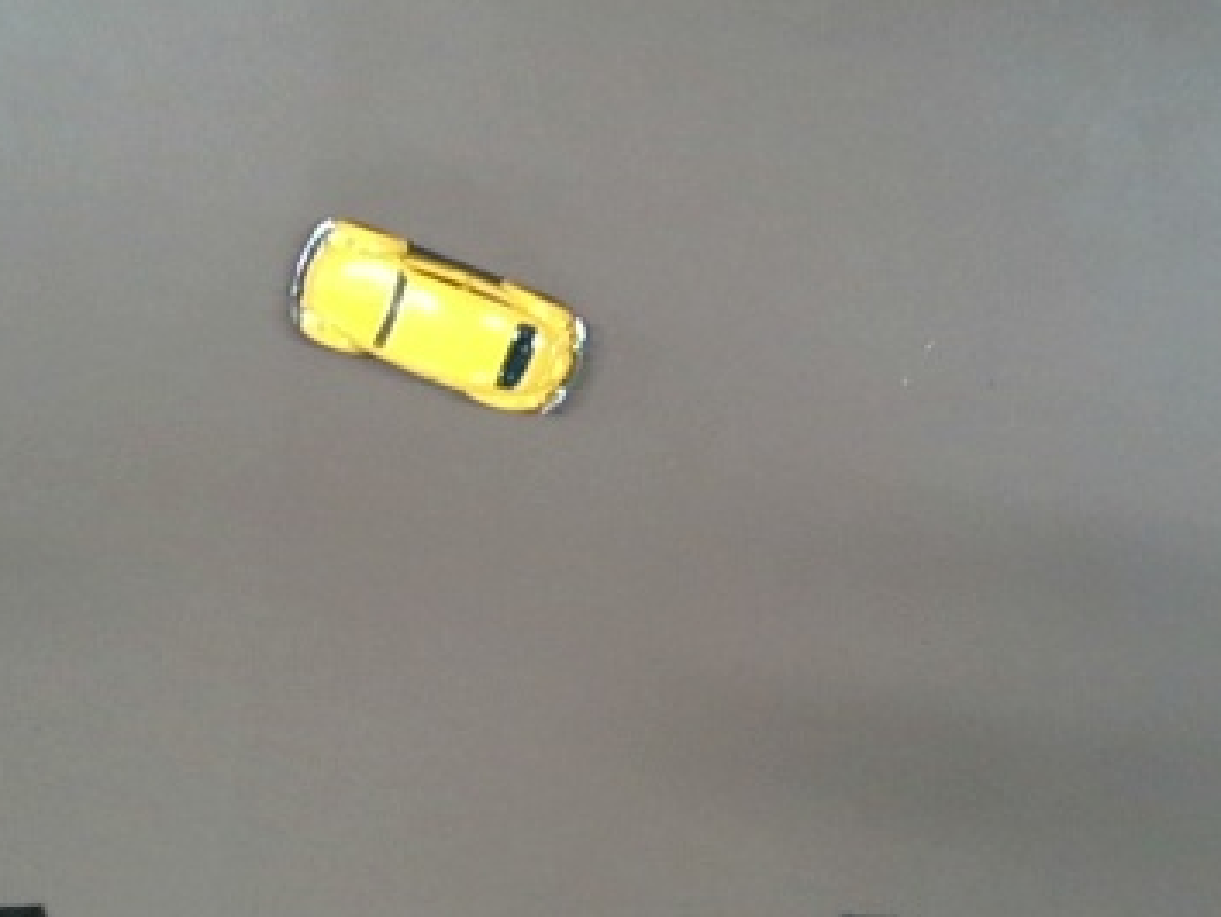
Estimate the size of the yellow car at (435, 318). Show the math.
Actual size ≈ 11.2 cm
Edges: (299, 268), (577, 371)
Size in the image = sqrt((577 - 299)^2 + (371 - 268)^2) = 296 px
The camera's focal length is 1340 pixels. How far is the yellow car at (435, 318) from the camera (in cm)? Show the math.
Depth = focal length * actual size / size in the image = 1340 * 11.2 / 296 = 50.7 cm
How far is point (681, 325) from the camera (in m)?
0.521
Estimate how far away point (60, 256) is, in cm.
51.8
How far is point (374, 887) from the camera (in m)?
0.570
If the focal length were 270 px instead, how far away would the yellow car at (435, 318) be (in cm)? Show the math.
Depth = focal length * actual size / size in the image = 270 * 11.2 / 296 = 10.2 cm
